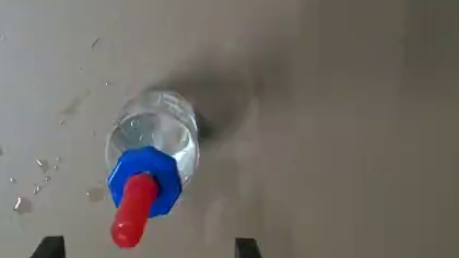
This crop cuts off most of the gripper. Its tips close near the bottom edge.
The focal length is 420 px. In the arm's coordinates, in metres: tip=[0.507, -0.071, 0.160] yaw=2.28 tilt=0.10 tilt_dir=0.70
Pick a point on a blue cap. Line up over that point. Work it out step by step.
Blue cap: at (148, 160)
Going straight down, the gripper lands at: (156, 207)
Gap right in the image ≈ -0.004 m
Gap up in the image ≈ 0.017 m
Image right, in the arm's axes = (cos(yaw), sin(yaw)) = (cos(2.28), sin(2.28)) = (-0.651, 0.759)
Image up, in the arm's axes = (-sin(yaw), cos(yaw)) = (-0.759, -0.651)
Move = gap right * image right + gap up * image up = -0.004 * (-0.651, 0.759) + 0.017 * (-0.759, -0.651) = (-0.010, -0.014) m
New position = tip + move = (0.507, -0.071) + (-0.010, -0.014) = (0.497, -0.085) m
Distance to move = sqrt((-0.010)^2 + (-0.014)^2) = 0.017 m
Lined up already (within 0.02 m)? 0.017 < 0.02, so yes
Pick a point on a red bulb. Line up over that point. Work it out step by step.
Red bulb: at (141, 190)
Going straight down, the gripper lands at: (156, 207)
Gap right in the image ≈ -0.006 m
Gap up in the image ≈ 0.008 m
Image right, in the arm's axes = (cos(yaw), sin(yaw)) = (cos(2.28), sin(2.28)) = (-0.651, 0.759)
Image up, in the arm's axes = (-sin(yaw), cos(yaw)) = (-0.759, -0.651)
Move = gap right * image right + gap up * image up = -0.006 * (-0.651, 0.759) + 0.008 * (-0.759, -0.651) = (-0.002, -0.010) m
New position = tip + move = (0.507, -0.071) + (-0.002, -0.010) = (0.505, -0.081) m
Distance to move = sqrt((-0.002)^2 + (-0.010)^2) = 0.010 m
Lined up already (within 0.02 m)? 0.010 < 0.02, so yes
